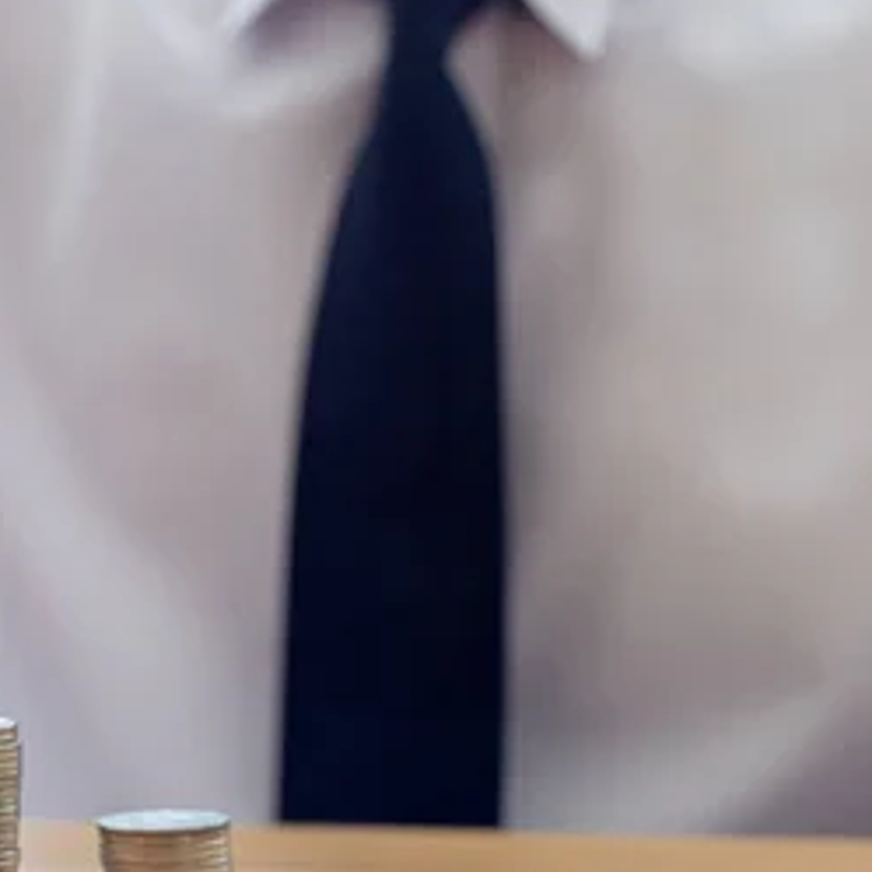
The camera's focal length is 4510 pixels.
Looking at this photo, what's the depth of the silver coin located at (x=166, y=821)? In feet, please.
I'd estimate 3.0 feet.
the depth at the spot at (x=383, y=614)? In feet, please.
I'd say 4.2 feet.
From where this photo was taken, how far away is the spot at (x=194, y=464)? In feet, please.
The depth is 4.6 feet.
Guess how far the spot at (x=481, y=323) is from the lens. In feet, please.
I'd say 4.2 feet.
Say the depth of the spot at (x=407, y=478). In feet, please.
Roughly 4.2 feet.
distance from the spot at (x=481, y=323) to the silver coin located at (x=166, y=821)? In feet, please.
I'd say 1.4 feet.
